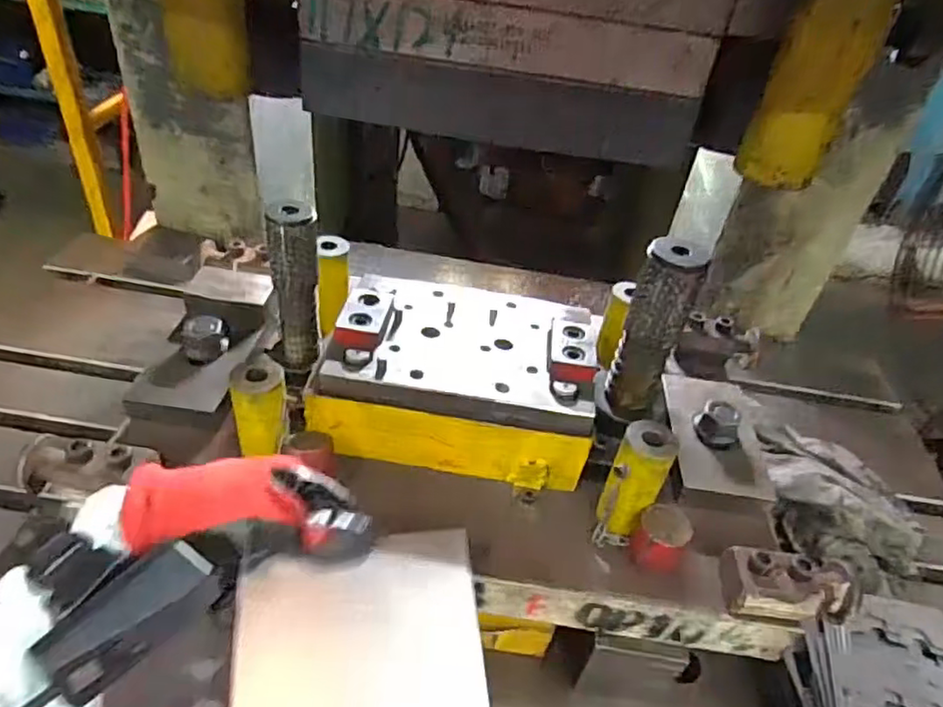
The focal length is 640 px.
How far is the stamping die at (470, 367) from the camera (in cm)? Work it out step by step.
Endpoints: (321, 343), (595, 406)
Actual size: about 25.5 cm
Apparent size = sqrt((595 - 321)^2 + (406 - 343)^2) = 281 px
Distance from the camera = focal length * actual size / apparent size = 640 * 25.5 / 281 = 58.1 cm
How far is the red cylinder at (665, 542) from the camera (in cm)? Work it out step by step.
Endpoints: (677, 504), (646, 569)
Actual size: about 5.4 cm
Apparent size = sqrt((677 - 646)^2 + (569 - 504)^2) = 72 px
Distance from the camera = focal length * actual size / apparent size = 640 * 5.4 / 72 = 48.0 cm
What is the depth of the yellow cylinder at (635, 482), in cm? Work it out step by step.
Endpoints: (659, 422), (604, 543)
Actual size: about 10.3 cm
Apparent size = sqrt((659 - 604)^2 + (543 - 422)^2) = 133 px
Distance from the camera = focal length * actual size / apparent size = 640 * 10.3 / 133 = 49.6 cm
